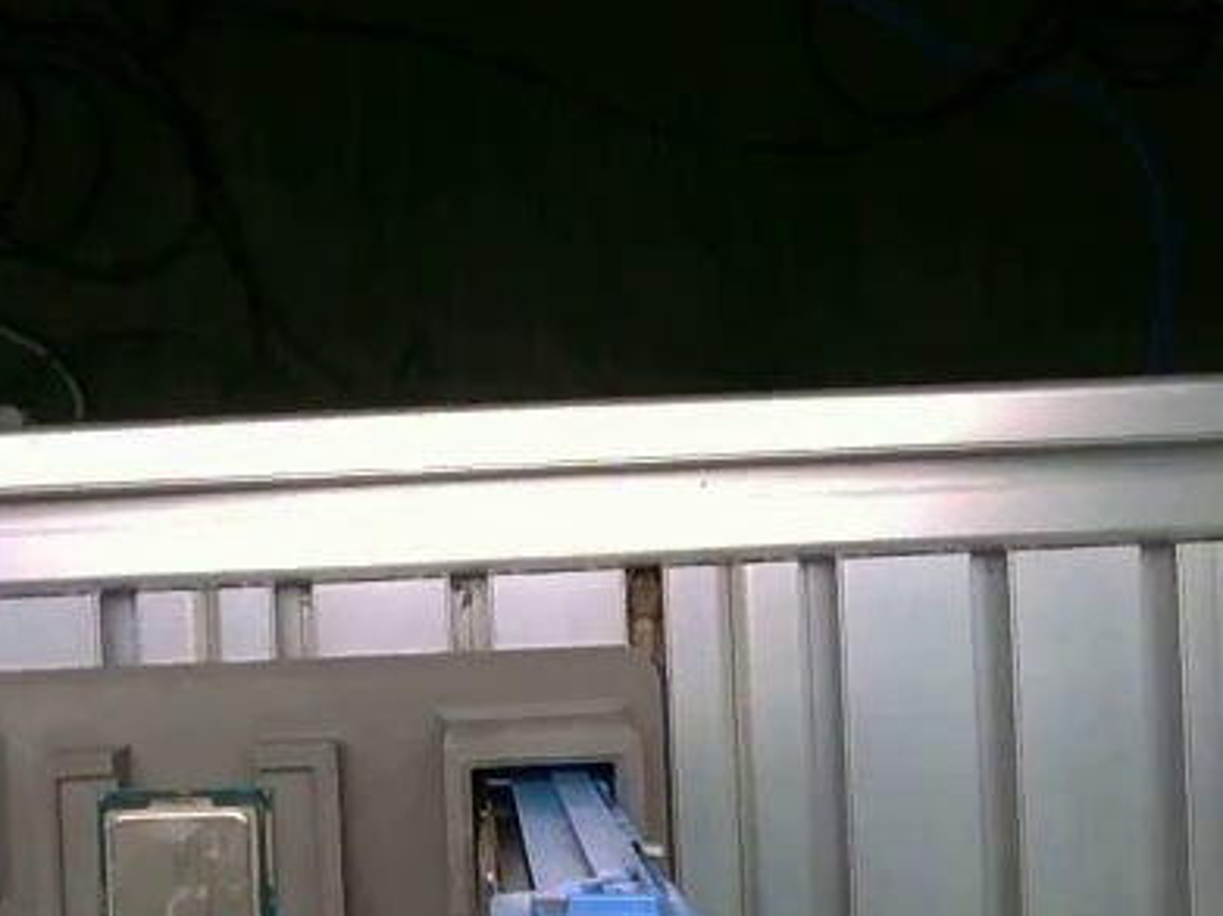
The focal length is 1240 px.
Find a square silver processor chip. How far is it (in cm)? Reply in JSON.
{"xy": [186, 855], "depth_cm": 26.1}
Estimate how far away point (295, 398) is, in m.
1.114
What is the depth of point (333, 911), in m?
0.264
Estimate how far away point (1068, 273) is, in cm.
112.5
